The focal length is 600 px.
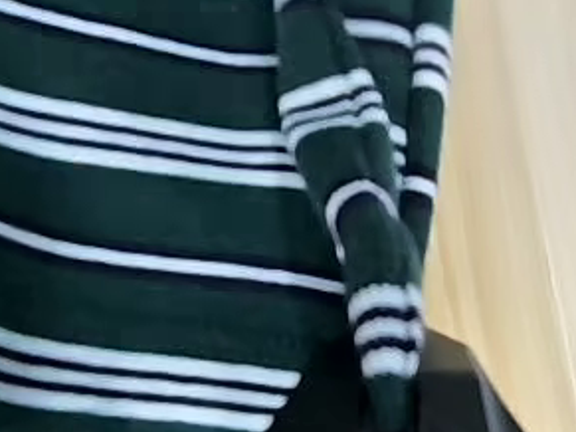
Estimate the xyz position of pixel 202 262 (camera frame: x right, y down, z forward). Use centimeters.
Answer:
(-1.5, 0.9, 10.9)

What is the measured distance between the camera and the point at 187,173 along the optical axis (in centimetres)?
11.8

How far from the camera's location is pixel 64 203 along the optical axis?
0.366 ft

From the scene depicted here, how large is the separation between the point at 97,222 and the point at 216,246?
2.1 cm

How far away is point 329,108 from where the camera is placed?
0.387 feet

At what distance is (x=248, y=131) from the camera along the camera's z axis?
0.125 metres

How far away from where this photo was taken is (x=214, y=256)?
11.0 centimetres

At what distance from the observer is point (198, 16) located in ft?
0.441

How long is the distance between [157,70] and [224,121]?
0.66 inches

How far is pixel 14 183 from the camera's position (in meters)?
0.112

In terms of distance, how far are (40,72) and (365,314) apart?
8.2 cm

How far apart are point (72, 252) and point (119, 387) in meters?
0.025

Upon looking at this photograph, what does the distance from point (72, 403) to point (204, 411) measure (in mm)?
21

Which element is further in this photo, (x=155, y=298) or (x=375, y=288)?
(x=155, y=298)

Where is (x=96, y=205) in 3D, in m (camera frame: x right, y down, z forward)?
(-0.034, -0.002, 0.112)

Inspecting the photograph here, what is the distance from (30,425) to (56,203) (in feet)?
0.126

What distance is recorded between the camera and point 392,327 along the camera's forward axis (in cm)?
7.4

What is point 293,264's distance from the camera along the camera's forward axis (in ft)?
0.370

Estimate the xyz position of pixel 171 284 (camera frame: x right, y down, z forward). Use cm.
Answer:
(-2.0, 1.2, 10.6)
